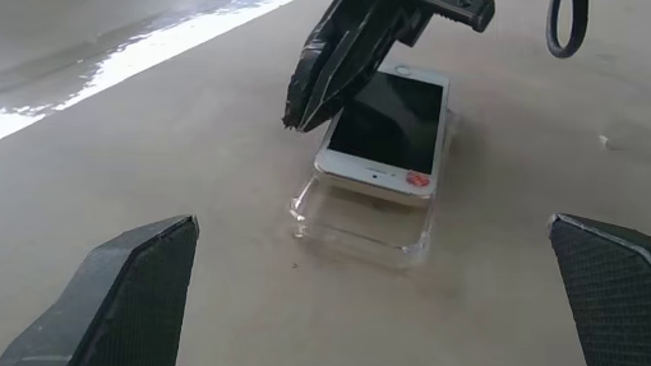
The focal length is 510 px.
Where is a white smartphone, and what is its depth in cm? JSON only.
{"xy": [381, 151], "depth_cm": 23.3}
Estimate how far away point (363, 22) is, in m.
0.227
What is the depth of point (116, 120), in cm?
25.2
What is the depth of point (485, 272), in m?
0.203
